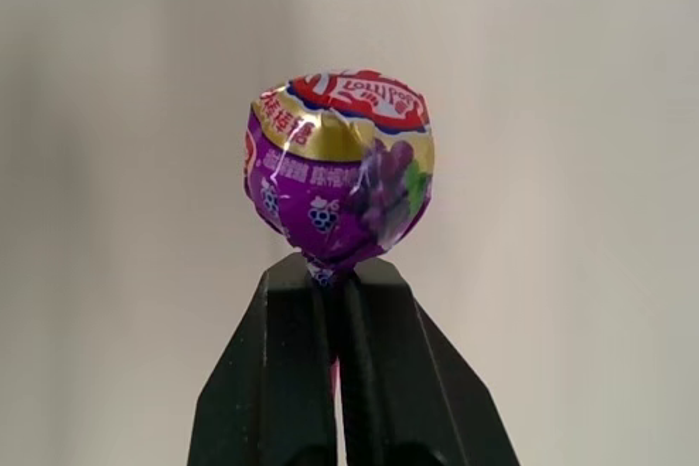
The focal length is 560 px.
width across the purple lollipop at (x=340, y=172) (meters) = 0.03
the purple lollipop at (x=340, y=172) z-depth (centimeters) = 7
